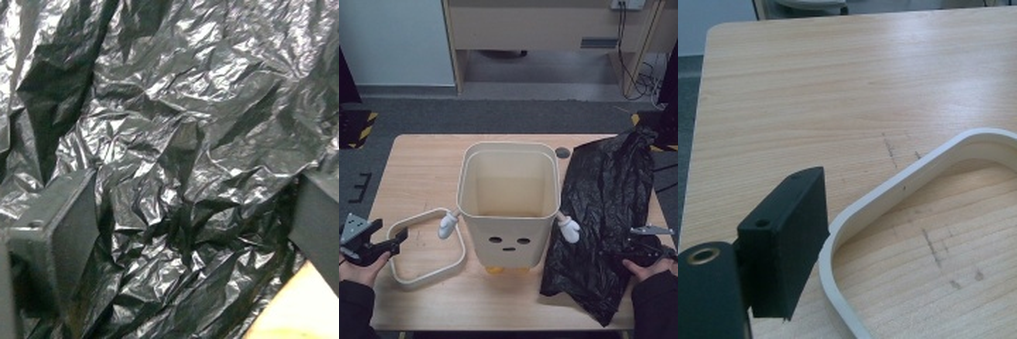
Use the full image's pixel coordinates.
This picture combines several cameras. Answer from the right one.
Please identify which of the surface at column 798, row 256 and the surface at column 884, row 180 is nearest the camera. Answer: The surface at column 798, row 256
Depth estimate for the surface at column 817, row 305, please. Round it. Answer: ~17 cm
Is the surface at column 978, row 28 further away from the camera than the surface at column 694, row 64? Answer: No
Tell me if the surface at column 820, row 211 is beyond 5 cm from the camera. Answer: Yes
